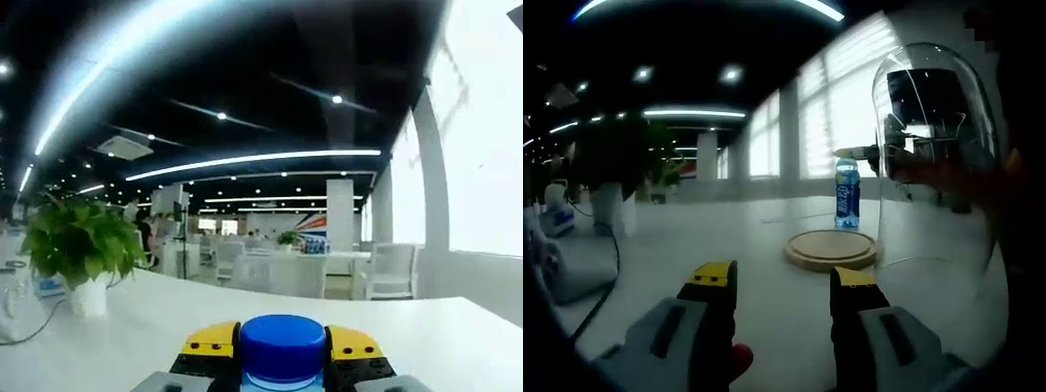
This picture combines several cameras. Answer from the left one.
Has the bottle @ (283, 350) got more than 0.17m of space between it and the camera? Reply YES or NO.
NO

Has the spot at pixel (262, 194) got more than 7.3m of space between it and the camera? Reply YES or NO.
NO

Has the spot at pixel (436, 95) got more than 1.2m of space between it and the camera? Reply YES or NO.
YES

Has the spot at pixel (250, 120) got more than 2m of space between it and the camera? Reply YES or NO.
YES

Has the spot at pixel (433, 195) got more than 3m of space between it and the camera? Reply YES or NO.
NO

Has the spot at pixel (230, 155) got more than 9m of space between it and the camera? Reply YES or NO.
NO

